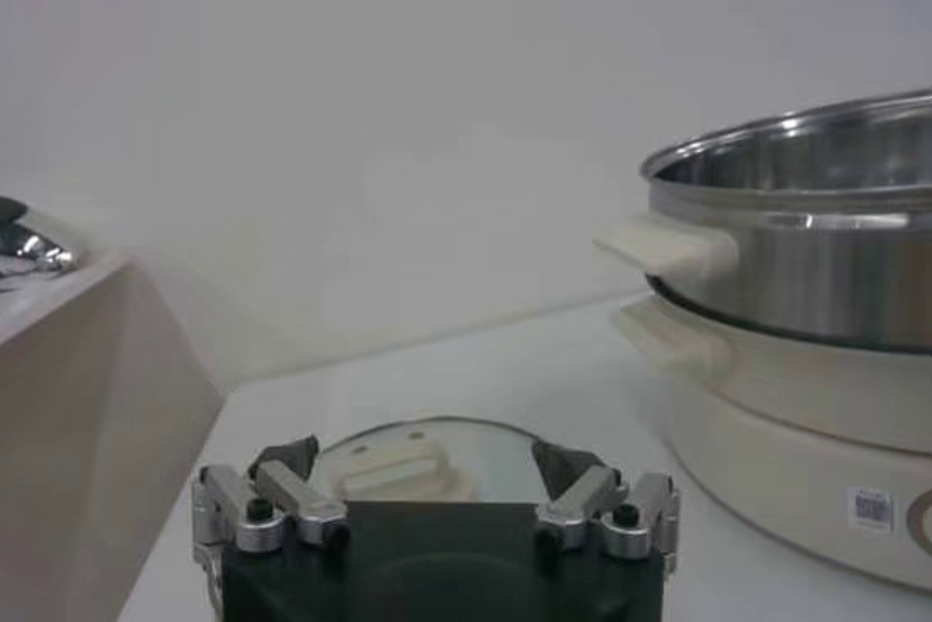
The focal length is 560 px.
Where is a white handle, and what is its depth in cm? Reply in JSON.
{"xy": [667, 247], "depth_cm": 28.9}
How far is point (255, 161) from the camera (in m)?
0.626
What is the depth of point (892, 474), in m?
0.267
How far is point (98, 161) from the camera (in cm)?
61.6
